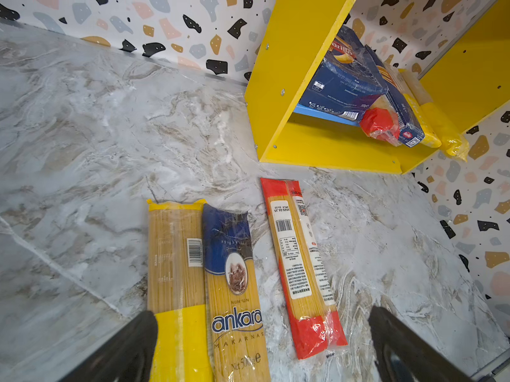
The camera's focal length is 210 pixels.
[request] Can you estimate how wide the red bag at (301, 264) actually is in centimetres? No need to be exact. Answer in a sentence.
[reply] The true width of the red bag at (301, 264) is 8 cm.
[request] Estimate how far from the lens the blue ankara bag at (234, 298) is. (Unit: centimetres) No need to be exact. Answer in a sentence.
[reply] The blue ankara bag at (234, 298) is at a depth of 29 cm.
[request] Given the yellow bag at (175, 264) and the red bag at (301, 264), return the one closer to the camera. Answer in a sentence.
[reply] Of the two, the yellow bag at (175, 264) and the red bag at (301, 264), the one nearest the camera is the yellow bag.
